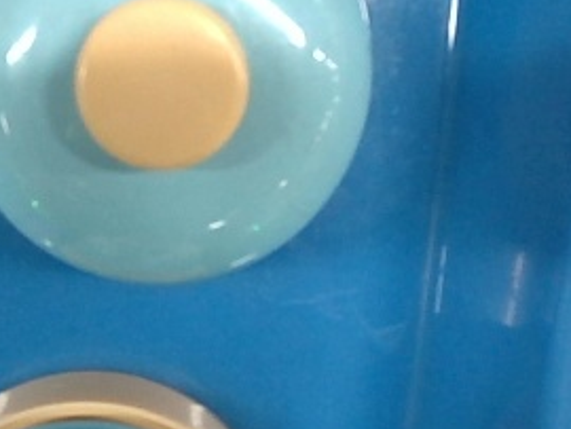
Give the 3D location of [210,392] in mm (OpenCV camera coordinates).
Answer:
(-14, 32, 147)

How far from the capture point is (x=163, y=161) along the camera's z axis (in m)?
0.095

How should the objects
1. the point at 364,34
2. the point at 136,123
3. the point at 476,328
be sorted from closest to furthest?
the point at 136,123, the point at 364,34, the point at 476,328

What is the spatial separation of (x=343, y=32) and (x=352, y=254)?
0.157 ft

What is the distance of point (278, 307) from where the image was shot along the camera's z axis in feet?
0.477

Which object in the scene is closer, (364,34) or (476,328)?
(364,34)

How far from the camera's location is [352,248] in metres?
0.146

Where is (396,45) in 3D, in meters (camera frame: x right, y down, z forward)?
(0.018, -0.028, 0.140)

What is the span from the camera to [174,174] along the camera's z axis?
0.331 feet

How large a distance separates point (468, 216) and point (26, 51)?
78 mm

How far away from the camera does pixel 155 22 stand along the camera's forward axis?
0.091m

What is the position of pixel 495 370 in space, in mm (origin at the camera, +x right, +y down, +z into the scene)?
(32, 25, 134)

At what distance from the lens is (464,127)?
0.142 m

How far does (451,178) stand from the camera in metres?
0.145

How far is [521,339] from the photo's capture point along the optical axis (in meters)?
0.129

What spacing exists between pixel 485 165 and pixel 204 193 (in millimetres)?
54

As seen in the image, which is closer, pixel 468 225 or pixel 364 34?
pixel 364 34

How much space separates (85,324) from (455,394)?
65 mm

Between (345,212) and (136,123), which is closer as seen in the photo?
(136,123)

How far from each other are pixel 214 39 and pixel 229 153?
0.015 m

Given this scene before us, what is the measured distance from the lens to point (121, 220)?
0.342 ft

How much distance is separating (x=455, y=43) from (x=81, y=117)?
0.230ft

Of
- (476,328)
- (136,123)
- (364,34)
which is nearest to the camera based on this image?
(136,123)
